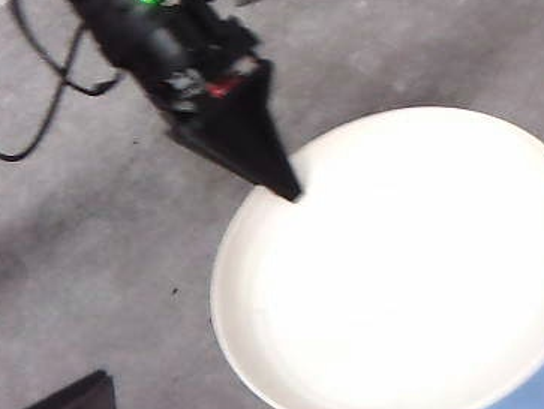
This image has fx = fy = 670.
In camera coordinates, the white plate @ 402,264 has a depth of 356 millimeters.
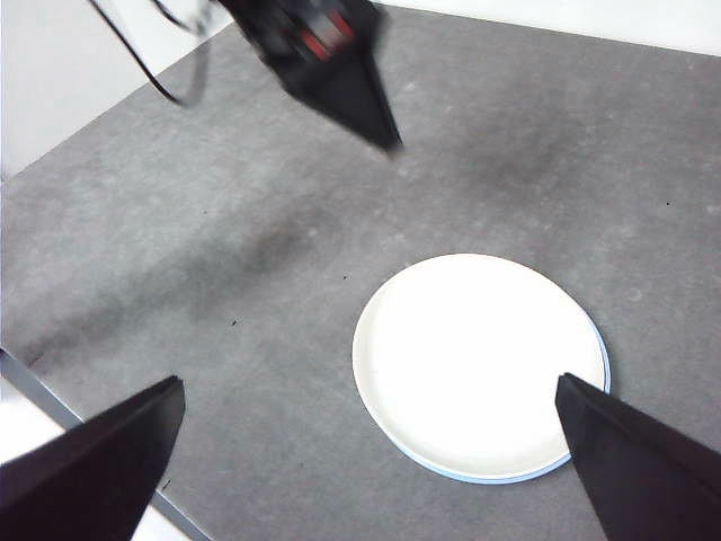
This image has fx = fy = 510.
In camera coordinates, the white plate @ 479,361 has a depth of 447 millimeters.
